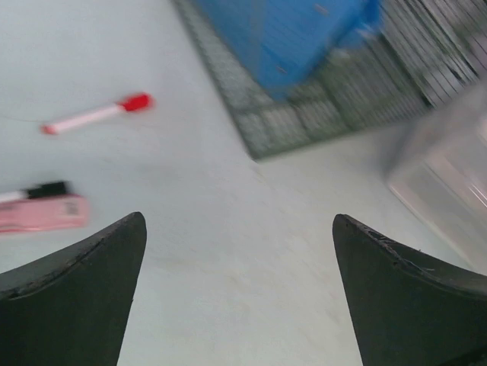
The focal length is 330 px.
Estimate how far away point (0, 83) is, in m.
0.297
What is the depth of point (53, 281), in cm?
7.8
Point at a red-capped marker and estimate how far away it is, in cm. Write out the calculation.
Pixel: (138, 102)
Edge pixels: (41, 129), (152, 98)
Span in pixels = √((152 - 41)² + (129 - 98)²) = 115 px
Physical span ≈ 10.9 cm
Distance from the camera = focal length · physical span / span in pixels = 330 · 10.9 / 115 = 31.3 cm
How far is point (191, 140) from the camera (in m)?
0.353
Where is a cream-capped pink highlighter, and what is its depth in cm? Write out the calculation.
Pixel: (58, 213)
Edge pixels: (21, 201), (24, 231)
Span in pixels = √((24 - 21)² + (231 - 201)²) = 30 px
Physical span ≈ 2.4 cm
Distance from the camera = focal length · physical span / span in pixels = 330 · 2.4 / 30 = 26.4 cm
